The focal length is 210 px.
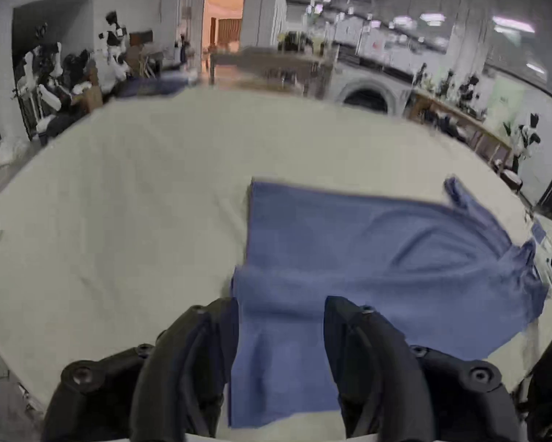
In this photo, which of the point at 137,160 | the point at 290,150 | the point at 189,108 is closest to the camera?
the point at 137,160

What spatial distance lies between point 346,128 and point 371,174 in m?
0.277

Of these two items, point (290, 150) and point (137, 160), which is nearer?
point (137, 160)

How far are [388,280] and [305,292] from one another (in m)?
0.118

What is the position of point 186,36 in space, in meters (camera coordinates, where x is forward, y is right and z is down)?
(2.356, -1.537, -3.080)

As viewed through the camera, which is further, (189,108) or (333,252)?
(189,108)

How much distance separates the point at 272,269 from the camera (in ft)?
0.788

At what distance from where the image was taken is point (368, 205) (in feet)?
1.130

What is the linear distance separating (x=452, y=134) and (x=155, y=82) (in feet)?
15.449

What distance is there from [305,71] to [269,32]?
4.858m

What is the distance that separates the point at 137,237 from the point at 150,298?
93 mm

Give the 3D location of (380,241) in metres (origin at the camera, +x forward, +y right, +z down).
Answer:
(0.293, 0.160, 0.033)

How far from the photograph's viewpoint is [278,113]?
0.617 meters

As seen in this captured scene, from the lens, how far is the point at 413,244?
0.963 feet

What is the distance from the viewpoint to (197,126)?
1.571 ft

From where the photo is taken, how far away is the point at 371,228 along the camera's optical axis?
310 millimetres

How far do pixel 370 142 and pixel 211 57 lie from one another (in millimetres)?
1338

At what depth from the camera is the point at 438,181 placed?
0.472 meters

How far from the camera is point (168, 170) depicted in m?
0.339

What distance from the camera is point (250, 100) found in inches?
27.46

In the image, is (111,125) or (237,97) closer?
(111,125)

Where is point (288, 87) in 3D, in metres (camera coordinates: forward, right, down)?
(1.598, 0.111, -1.188)

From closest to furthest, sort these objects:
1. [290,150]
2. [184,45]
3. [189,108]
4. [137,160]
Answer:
[137,160]
[290,150]
[189,108]
[184,45]
